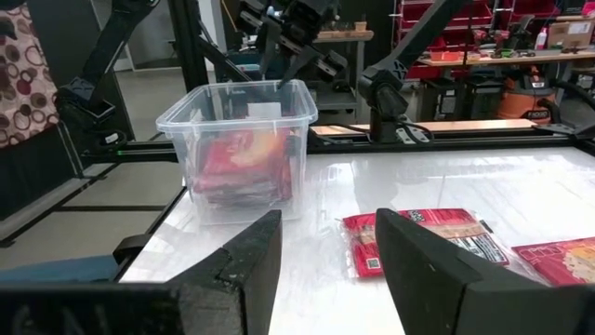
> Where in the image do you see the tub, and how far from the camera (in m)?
[237, 107], 0.55 m
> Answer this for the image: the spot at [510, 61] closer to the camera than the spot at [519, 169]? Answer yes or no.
no
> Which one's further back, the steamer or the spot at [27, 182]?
not in frame
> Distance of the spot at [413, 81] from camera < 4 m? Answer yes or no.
yes
